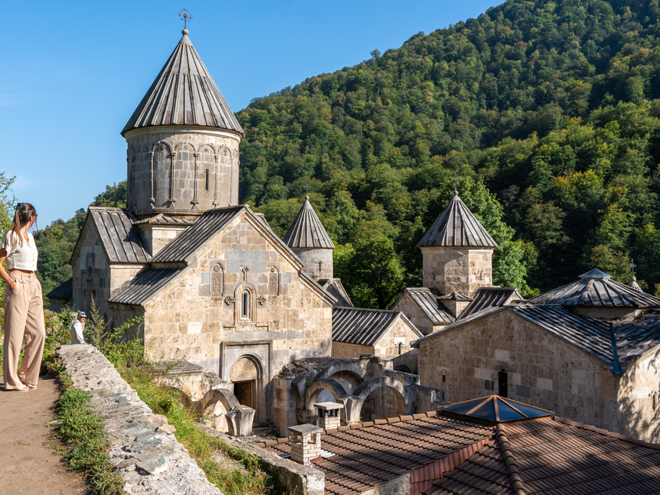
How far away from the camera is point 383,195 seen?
60.3 meters

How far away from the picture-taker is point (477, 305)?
20630 millimetres

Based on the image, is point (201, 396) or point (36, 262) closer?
point (36, 262)

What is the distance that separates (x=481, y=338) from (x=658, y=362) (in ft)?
12.5

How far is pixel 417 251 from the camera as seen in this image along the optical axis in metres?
34.8

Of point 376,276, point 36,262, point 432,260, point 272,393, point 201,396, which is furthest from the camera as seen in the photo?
point 376,276

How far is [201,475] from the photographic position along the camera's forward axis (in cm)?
383

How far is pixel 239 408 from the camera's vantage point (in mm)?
11809

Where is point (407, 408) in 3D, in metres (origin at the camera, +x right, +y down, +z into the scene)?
(1.91, 3.95, 13.81)

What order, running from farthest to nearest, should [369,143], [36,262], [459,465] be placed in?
[369,143]
[459,465]
[36,262]

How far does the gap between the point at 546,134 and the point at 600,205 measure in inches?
936

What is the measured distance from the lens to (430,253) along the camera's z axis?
22.0 meters

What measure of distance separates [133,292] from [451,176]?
4288 cm

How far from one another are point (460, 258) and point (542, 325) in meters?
9.06

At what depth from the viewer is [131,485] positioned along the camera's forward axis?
3.57 m

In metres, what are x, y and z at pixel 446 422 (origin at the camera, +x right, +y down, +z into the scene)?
(1.90, 2.87, 9.22)

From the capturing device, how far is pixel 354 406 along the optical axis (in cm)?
1318

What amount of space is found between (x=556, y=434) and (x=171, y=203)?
1229cm

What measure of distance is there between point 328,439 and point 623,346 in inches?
266

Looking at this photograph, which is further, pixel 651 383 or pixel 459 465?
pixel 651 383

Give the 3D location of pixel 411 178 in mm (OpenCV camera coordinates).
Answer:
(8834, -7473, 61045)

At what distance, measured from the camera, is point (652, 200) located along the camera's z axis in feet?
140

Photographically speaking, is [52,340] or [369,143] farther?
[369,143]
